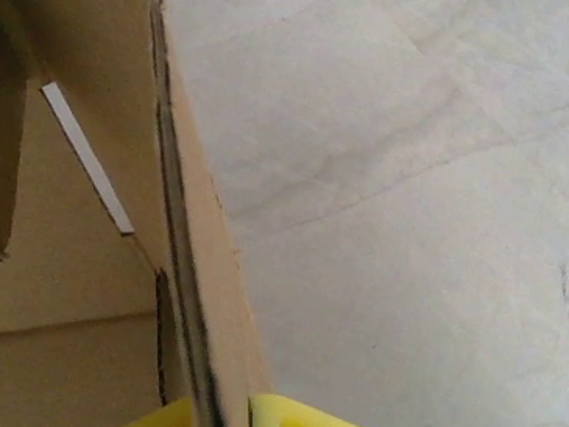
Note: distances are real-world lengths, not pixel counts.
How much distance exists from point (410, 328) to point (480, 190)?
51 mm

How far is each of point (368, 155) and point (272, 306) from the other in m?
0.062

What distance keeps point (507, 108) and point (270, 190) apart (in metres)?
0.085

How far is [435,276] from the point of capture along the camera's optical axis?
0.205m

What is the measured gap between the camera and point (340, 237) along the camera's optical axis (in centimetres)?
21.0

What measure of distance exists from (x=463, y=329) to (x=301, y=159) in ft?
0.254

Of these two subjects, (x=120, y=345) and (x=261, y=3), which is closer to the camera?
(x=120, y=345)

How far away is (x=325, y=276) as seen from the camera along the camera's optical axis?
0.208 metres

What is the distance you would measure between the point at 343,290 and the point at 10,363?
0.377 ft

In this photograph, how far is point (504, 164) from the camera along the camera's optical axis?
0.689ft

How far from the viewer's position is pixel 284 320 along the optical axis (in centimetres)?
20.6

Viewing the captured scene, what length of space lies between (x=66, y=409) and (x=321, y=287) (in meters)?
0.093

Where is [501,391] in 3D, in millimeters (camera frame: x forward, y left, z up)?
(196, -67, -55)

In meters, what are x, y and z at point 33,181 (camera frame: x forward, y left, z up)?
(0.158, 0.067, 0.009)

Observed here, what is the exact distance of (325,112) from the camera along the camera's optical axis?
0.220 m

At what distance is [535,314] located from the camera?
20.0cm

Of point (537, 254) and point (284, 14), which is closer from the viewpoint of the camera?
point (537, 254)

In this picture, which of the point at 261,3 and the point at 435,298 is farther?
the point at 261,3

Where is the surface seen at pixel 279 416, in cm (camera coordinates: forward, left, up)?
(8.3, 0.1, -2.7)

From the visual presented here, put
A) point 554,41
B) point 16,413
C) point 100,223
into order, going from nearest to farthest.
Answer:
1. point 100,223
2. point 16,413
3. point 554,41

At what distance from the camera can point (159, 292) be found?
0.201m

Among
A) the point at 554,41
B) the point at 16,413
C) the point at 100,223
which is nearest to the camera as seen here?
the point at 100,223

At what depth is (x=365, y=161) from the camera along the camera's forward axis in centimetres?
21.5
